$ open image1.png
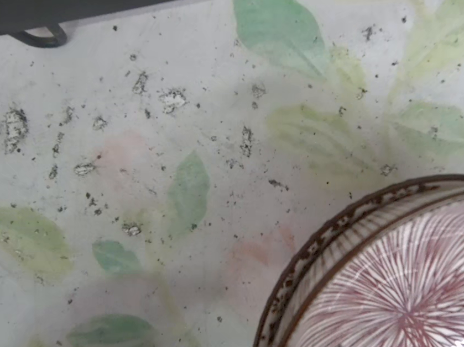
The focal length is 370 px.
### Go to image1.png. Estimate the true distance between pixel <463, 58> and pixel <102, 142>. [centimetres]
That's roughly 16.5 centimeters.

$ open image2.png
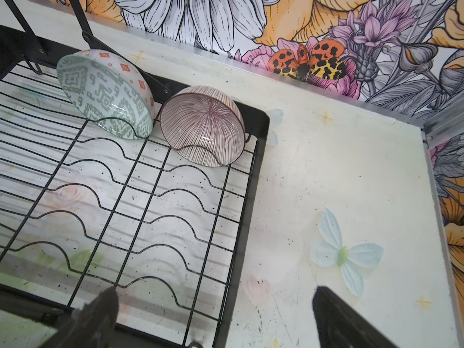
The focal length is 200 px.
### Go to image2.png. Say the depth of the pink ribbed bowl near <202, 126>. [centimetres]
Approximately 30.1 centimeters.

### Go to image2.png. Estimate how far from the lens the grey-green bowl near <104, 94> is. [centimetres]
Roughly 28.1 centimeters.

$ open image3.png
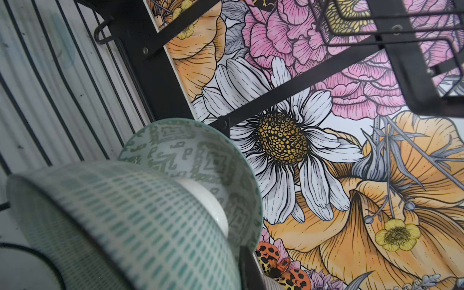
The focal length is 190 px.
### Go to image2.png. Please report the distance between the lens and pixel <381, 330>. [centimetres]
Estimated at 26.8 centimeters.

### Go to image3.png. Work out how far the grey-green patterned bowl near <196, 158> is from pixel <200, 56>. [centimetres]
That's roughly 27.1 centimeters.

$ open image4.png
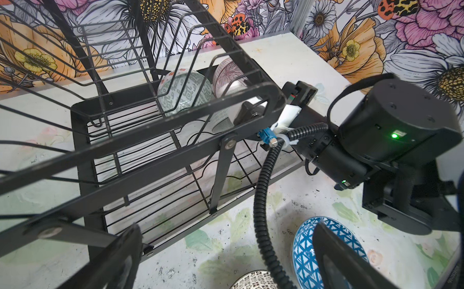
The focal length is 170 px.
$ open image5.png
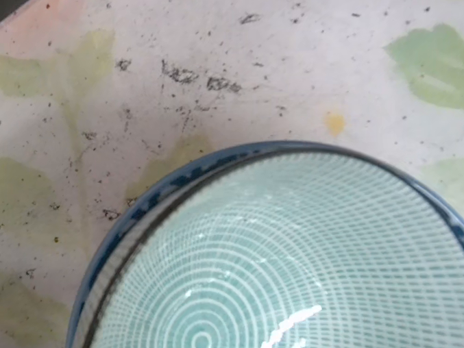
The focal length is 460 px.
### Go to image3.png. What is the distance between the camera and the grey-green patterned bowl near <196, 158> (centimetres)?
Looks like 17.7 centimeters.

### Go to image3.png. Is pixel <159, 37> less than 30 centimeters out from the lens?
Yes

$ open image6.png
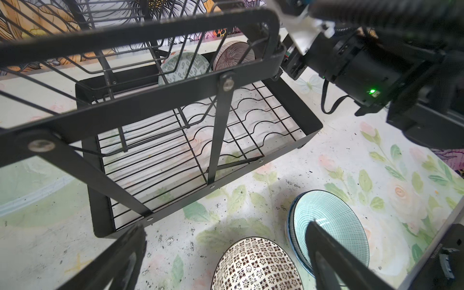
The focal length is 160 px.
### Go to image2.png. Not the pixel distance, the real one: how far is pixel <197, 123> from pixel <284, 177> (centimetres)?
Around 16.2 centimeters, point to point.

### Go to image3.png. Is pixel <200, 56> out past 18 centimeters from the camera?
Yes

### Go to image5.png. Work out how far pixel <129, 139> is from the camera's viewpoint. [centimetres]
17.9 centimeters.

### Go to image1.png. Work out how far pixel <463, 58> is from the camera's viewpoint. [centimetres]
The depth is 15.4 centimeters.

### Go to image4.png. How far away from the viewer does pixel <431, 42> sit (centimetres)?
44.4 centimeters from the camera.

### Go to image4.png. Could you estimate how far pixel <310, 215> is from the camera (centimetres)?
34.6 centimeters or so.

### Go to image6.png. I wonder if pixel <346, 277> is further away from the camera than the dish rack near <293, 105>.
No

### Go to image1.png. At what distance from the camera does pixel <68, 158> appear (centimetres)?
That's 17.6 centimeters.

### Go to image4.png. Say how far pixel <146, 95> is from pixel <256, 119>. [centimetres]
The distance is about 33.8 centimeters.

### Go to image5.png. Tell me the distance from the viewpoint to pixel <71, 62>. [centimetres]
Its depth is about 17.4 centimeters.

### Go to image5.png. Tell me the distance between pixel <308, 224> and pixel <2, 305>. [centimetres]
They're about 11.6 centimeters apart.

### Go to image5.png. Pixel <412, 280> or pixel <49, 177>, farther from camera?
The more distant is pixel <49, 177>.

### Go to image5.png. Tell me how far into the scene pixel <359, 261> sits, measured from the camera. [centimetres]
Depth: 15.0 centimeters.

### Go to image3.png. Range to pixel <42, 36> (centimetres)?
About 15.5 centimeters.

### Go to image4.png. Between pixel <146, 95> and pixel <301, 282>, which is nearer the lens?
That would be pixel <301, 282>.

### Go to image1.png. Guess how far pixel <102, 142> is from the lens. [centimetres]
It's 17.4 centimeters away.

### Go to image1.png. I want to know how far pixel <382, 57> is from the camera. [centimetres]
Its depth is about 15.8 centimeters.

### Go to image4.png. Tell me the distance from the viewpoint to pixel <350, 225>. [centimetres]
34.7 centimeters.

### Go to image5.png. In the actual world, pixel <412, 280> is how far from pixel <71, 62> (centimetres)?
About 13.0 centimeters apart.

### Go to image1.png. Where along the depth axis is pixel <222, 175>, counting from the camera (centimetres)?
Close to 16.8 centimeters.

